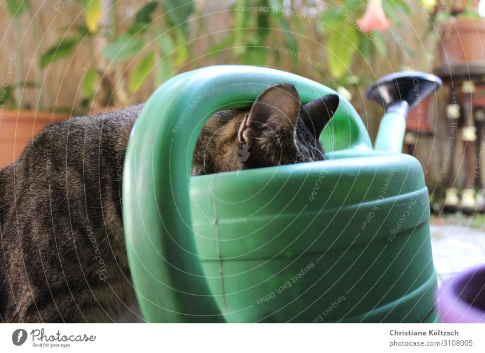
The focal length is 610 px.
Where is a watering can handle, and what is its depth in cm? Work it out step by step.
Position in the image: (171, 174)
Edges: (142, 313), (246, 67)
Span in pixels = sqrt((246 - 142)^2 + (313 - 67)^2) = 267 px
Physical span ≈ 22.0 cm
Depth = focal length * physical span / span in pixels = 610 * 22.0 / 267 = 50.3 cm
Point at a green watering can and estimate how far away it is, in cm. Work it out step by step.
Position in the image: (278, 213)
Edges: (123, 196), (428, 228)
Span in pixels = sqrt((428 - 123)^2 + (228 - 196)^2) = 307 px
Physical span ≈ 27.1 cm
Depth = focal length * physical span / span in pixels = 610 * 27.1 / 307 = 53.8 cm
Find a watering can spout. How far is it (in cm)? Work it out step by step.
Position in the image: (399, 104)
Edges: (377, 149), (415, 71)
Span in pixels = sqrt((415 - 377)^2 + (149 - 71)^2) = 87 px
Physical span ≈ 10.9 cm
Depth = focal length * physical span / span in pixels = 610 * 10.9 / 87 = 76.4 cm
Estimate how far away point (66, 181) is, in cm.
70.5
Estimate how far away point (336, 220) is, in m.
0.534
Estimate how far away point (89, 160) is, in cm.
72.2
